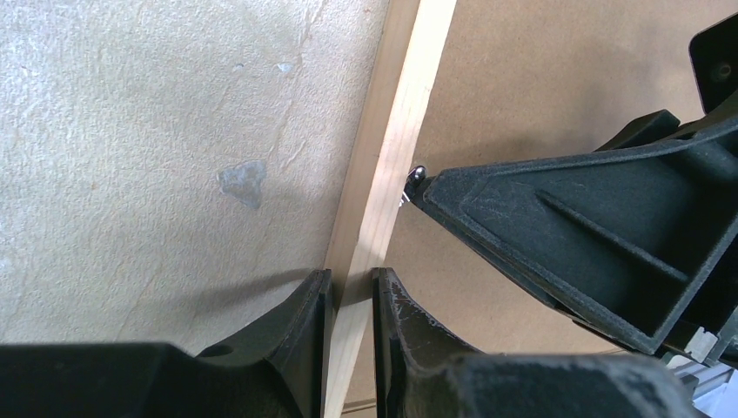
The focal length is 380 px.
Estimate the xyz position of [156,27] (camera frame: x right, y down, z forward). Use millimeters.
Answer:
(-62, -53, 105)

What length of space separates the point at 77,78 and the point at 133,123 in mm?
16

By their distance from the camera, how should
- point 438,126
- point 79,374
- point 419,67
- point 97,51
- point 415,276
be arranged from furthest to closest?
point 415,276 > point 438,126 > point 419,67 > point 97,51 > point 79,374

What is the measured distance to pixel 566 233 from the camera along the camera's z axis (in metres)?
0.122

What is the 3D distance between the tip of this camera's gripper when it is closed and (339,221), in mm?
22

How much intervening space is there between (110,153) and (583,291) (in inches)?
6.00

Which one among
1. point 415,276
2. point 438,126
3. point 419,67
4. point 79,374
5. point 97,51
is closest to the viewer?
point 79,374

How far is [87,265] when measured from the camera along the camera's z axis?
0.376ft

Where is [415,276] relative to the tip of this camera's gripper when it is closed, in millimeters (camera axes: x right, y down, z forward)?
(27, 5, 30)

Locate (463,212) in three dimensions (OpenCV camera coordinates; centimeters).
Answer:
(2.9, 0.0, 12.2)

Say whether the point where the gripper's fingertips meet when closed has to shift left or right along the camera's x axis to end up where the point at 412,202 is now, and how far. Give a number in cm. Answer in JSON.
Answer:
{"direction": "right", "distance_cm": 2.4}

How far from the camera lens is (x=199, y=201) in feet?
0.412

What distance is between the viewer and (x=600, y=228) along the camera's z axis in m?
0.118

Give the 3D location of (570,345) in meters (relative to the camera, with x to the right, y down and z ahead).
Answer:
(0.148, 0.100, 0.280)

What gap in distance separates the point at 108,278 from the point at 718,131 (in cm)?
19.6

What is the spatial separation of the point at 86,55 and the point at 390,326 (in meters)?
0.107

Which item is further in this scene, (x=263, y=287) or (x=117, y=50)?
(x=263, y=287)

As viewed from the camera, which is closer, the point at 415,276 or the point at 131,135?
the point at 131,135

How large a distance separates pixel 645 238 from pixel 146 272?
16.5 cm

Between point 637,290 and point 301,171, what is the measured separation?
121mm

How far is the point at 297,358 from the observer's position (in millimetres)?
69

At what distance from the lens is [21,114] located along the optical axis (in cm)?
9.7

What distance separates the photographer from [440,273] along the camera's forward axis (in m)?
0.187

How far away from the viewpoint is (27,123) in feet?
0.321

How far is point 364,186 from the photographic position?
0.139m

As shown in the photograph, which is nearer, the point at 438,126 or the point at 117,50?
the point at 117,50

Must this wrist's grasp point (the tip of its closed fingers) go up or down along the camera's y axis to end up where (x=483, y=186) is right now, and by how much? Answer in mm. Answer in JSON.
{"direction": "up", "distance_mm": 33}
